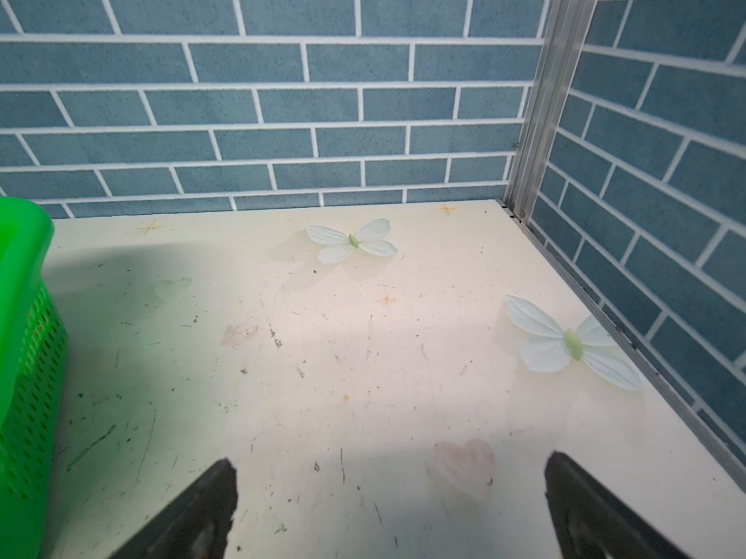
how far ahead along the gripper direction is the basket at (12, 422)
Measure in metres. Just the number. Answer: 0.053
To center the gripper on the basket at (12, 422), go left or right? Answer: left
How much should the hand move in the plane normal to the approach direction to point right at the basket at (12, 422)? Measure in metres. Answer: 0.185 to the left, 0.038 down
